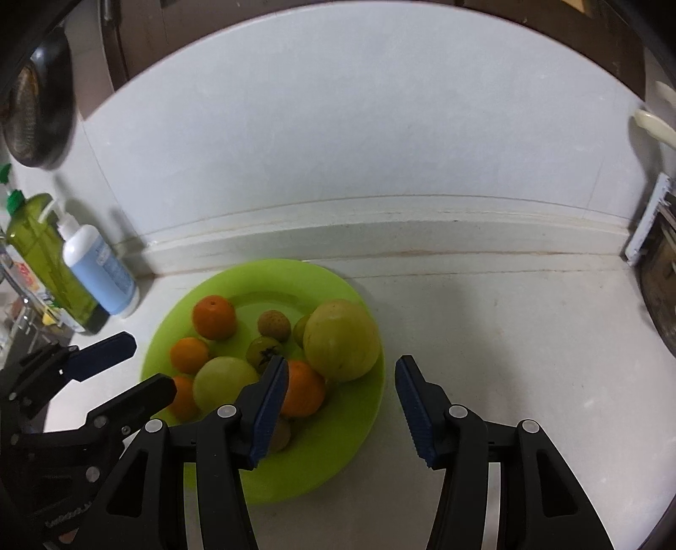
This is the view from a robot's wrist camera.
width across the yellow-green fruit at <341, 340> (centimetres) = 5
the yellowish-green round fruit at <222, 379> observed depth (centimetres) = 15
depth at the brown round fruit at <273, 323> (centimetres) = 20
